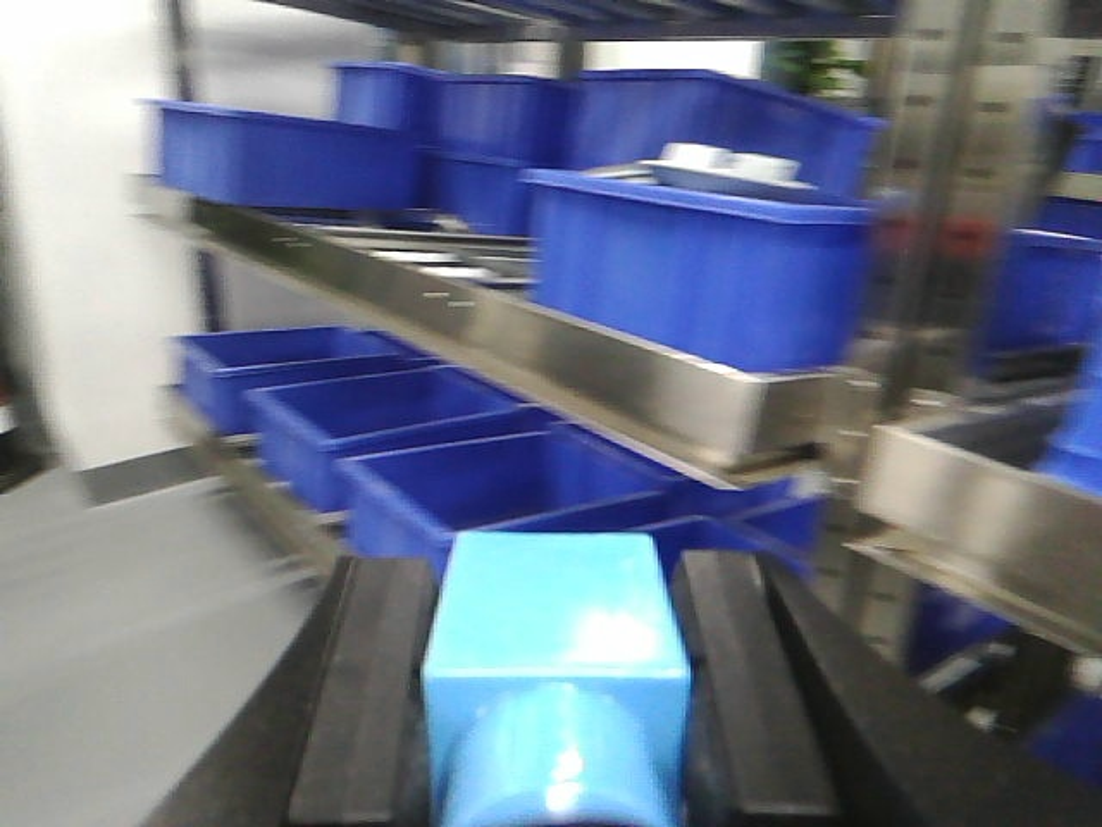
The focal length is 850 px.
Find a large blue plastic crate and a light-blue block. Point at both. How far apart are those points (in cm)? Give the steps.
Large blue plastic crate: at (744, 283), depth ≈ 76.7 cm
Light-blue block: at (557, 672), depth ≈ 9.2 cm
Difference across the image ≈ 21.5 cm
Depth difference = 76.7 - 9.2 = 67.5 cm
Straight-line distance = sqrt(difference across the image^2 + depth difference^2) = sqrt(21.5^2 + 67.5^2) = 70.8 cm
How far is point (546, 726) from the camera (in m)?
0.087
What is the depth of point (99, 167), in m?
1.903
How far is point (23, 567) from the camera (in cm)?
211.6
